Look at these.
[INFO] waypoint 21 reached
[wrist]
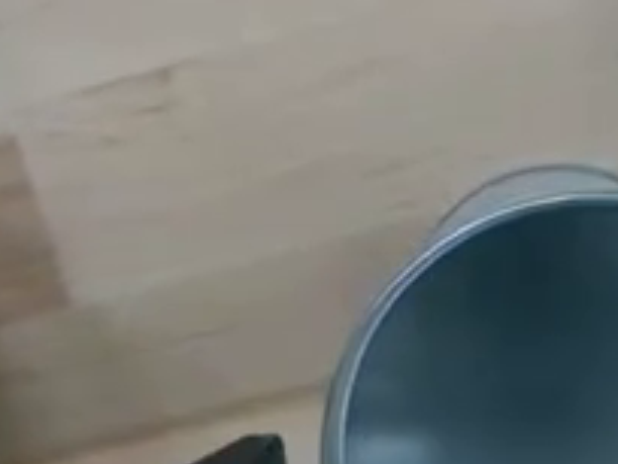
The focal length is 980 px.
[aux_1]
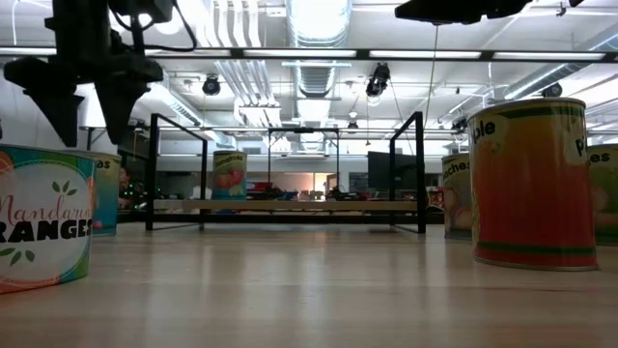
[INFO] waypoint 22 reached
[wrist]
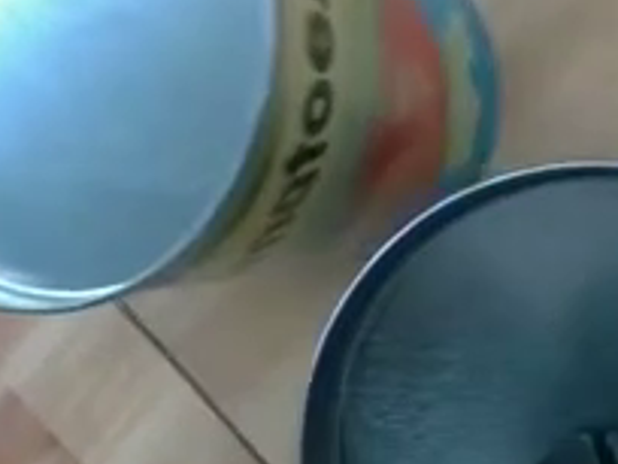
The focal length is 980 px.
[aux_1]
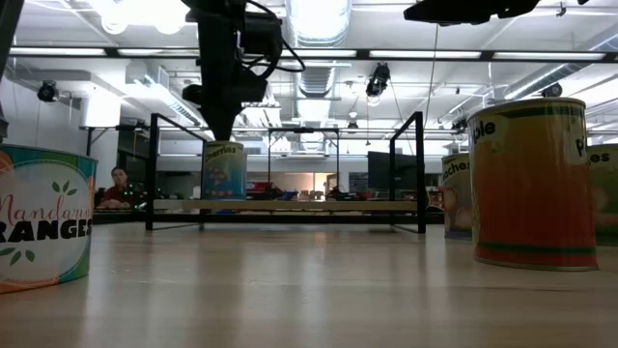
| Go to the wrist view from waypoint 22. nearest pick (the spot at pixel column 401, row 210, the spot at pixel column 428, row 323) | The spot at pixel column 428, row 323 |
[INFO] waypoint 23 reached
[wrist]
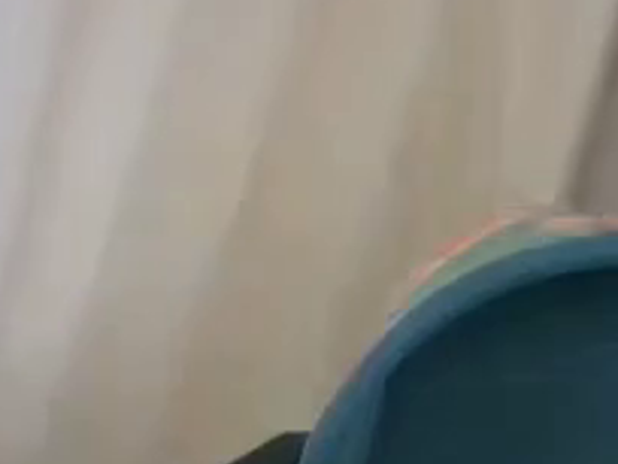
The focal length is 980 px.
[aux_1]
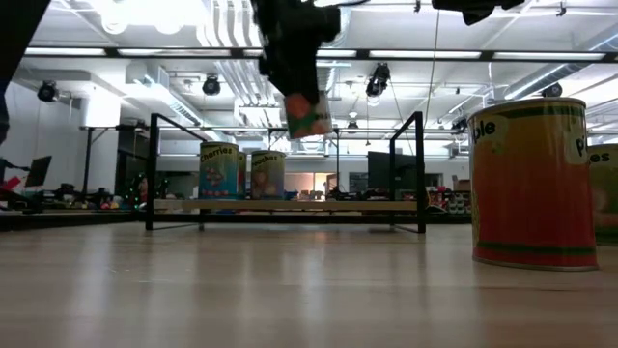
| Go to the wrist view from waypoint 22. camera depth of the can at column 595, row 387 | 11.2 centimeters |
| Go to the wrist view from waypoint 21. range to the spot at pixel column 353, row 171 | 22.4 centimeters |
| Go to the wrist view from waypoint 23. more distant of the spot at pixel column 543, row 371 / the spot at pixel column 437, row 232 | The spot at pixel column 437, row 232 |
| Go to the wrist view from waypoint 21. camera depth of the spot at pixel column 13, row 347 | 24.5 centimeters |
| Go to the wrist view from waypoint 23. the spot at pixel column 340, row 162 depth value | 25.4 centimeters |
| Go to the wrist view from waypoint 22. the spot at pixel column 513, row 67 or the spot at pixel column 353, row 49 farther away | The spot at pixel column 513, row 67 |
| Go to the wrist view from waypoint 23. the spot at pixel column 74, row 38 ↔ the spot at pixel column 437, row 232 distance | 11.0 centimeters |
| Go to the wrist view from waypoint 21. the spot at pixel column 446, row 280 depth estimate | 12.1 centimeters |
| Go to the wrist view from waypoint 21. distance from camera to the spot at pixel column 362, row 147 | 22.3 centimeters |
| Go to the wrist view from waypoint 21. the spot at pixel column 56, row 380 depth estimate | 24.4 centimeters |
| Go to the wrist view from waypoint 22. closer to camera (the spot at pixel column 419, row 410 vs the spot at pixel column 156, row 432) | The spot at pixel column 419, row 410 |
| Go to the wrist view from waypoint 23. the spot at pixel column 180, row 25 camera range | 27.1 centimeters |
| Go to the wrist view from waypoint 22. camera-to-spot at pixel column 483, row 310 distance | 11.8 centimeters |
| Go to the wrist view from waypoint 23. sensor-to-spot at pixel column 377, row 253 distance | 24.9 centimeters |
